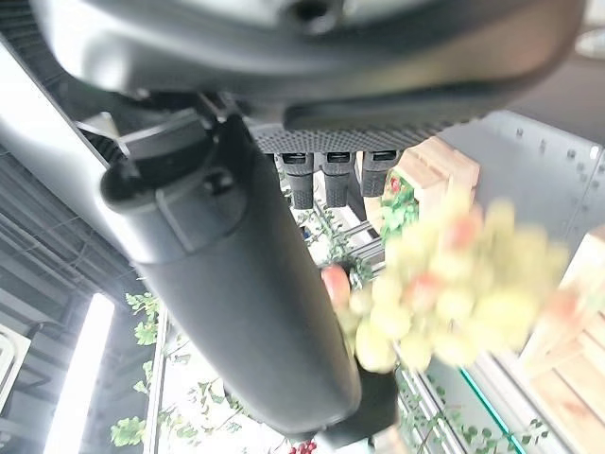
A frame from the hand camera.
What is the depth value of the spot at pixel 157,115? 0.048 m.
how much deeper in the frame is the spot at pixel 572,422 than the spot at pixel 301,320 0.424 m.
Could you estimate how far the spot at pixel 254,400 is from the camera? 0.072 m.
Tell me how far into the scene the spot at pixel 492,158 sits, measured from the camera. 0.539 m.
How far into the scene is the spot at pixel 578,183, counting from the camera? 0.403 m.
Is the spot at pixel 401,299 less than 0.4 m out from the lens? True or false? True.
